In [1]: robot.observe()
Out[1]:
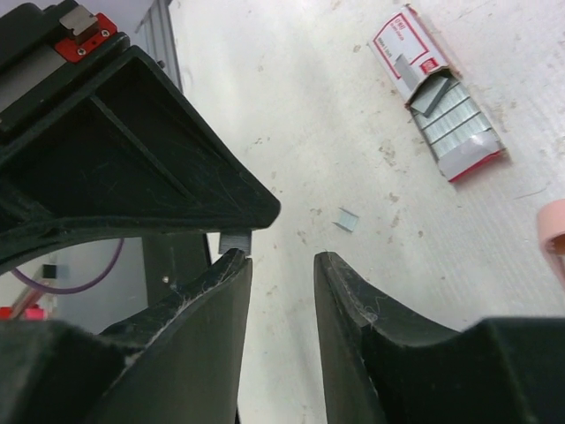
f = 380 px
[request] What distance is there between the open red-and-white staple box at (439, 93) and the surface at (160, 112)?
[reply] ~7.2 inches
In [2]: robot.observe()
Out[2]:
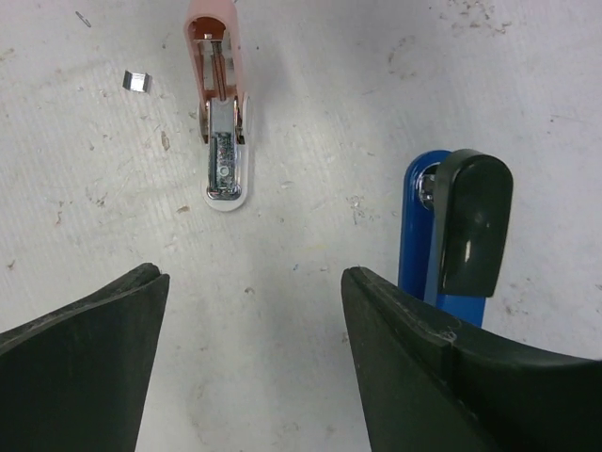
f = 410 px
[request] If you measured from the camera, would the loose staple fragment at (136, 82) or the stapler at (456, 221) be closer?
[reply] the stapler
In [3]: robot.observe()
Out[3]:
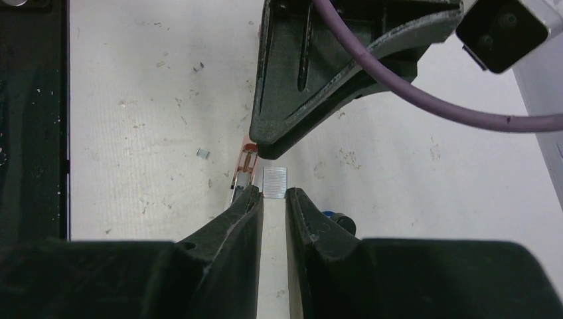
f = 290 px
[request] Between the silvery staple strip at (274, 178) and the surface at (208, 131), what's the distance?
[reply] ~9.8 inches
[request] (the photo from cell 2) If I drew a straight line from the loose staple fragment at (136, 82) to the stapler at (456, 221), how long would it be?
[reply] ~7.6 inches
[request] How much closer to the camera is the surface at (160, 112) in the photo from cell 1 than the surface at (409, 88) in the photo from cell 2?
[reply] 3.8 inches
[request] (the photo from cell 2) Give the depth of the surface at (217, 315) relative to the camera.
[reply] ~9.6 inches
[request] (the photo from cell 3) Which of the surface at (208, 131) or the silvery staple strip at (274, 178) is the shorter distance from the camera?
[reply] the silvery staple strip at (274, 178)
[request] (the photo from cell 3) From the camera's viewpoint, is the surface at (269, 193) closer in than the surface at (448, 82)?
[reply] yes
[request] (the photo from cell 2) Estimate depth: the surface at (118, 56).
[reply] ~9.2 inches
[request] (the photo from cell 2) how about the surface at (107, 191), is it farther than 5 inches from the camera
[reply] yes
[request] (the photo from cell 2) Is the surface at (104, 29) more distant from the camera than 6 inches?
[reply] yes
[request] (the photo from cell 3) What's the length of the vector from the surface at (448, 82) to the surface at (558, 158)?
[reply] ~9.2 inches
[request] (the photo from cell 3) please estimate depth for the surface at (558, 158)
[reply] ~19.2 inches
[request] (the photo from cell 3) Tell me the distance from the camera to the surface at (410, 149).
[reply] ~16.9 inches
